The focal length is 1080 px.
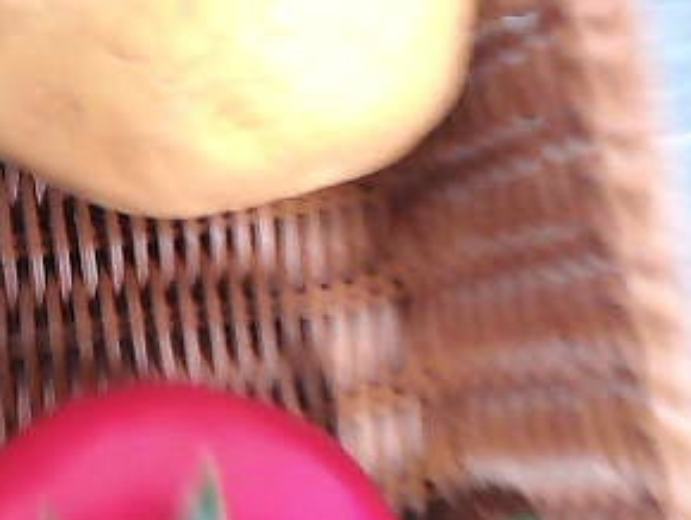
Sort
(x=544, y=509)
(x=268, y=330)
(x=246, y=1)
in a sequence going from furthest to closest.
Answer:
(x=268, y=330), (x=544, y=509), (x=246, y=1)

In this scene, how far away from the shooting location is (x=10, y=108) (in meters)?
0.170

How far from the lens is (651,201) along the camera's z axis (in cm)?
19.0

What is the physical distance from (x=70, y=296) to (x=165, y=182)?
0.052 m

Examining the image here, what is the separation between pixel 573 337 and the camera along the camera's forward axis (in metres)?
0.195

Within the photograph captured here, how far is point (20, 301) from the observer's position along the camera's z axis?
0.213m

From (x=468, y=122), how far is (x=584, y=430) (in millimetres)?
61

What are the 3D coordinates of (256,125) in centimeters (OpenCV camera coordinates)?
(-1.4, -2.1, 17.3)

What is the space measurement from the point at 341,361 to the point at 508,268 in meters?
0.042

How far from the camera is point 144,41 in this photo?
0.533 ft

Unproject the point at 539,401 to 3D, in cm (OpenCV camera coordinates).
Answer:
(3.5, 2.6, 20.1)

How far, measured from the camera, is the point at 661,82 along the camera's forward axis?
0.870 ft

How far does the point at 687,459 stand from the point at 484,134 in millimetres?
68

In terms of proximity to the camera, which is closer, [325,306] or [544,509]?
[544,509]

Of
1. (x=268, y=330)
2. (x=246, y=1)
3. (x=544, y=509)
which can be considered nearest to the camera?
(x=246, y=1)

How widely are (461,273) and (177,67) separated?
76 millimetres

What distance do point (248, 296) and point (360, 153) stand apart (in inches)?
1.86

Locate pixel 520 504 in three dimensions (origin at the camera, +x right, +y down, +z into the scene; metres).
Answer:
(0.032, 0.046, 0.205)

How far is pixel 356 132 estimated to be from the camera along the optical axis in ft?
0.615

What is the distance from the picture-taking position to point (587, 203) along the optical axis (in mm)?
191

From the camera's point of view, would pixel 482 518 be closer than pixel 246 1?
No

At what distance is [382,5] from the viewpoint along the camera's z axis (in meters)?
0.181

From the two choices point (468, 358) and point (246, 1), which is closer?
point (246, 1)
